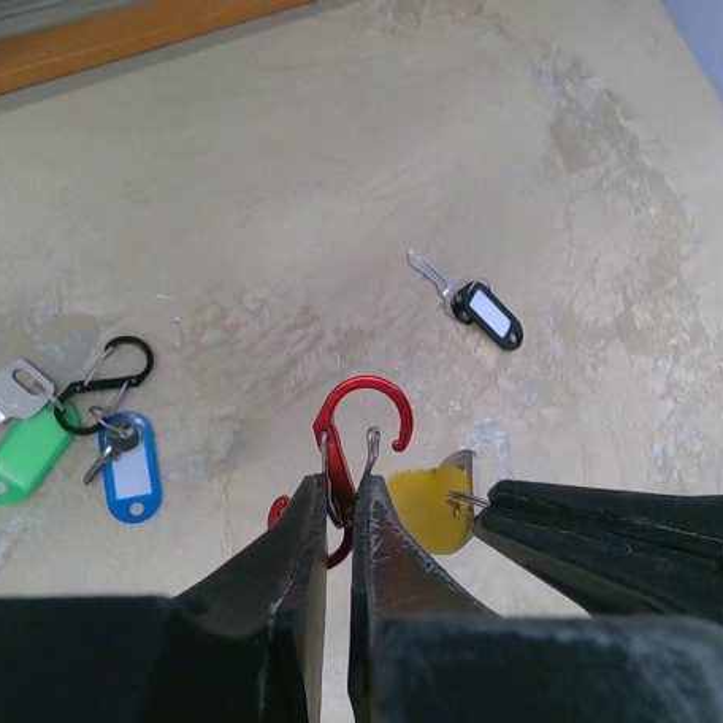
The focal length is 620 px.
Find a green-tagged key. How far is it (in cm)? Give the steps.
Position in the image: (35, 443)
Edges: (1, 439), (44, 474)
Span in pixels = √((44 - 1)² + (474 - 439)²) = 55 px
True span ≈ 2.3 cm
Distance = focal length × true span / span in pixels = 620 × 2.3 / 55 = 25.9 cm
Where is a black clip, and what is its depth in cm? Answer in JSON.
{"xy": [124, 381], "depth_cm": 27.2}
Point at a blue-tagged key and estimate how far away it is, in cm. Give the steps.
Position in the image: (130, 471)
Edges: (122, 413), (138, 523)
Span in pixels = √((138 - 122)² + (523 - 413)²) = 111 px
True span ≈ 4.8 cm
Distance = focal length × true span / span in pixels = 620 × 4.8 / 111 = 26.8 cm
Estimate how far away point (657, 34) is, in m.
0.470
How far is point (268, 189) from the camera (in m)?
0.323
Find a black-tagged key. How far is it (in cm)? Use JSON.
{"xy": [476, 305], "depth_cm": 34.7}
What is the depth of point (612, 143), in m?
0.427
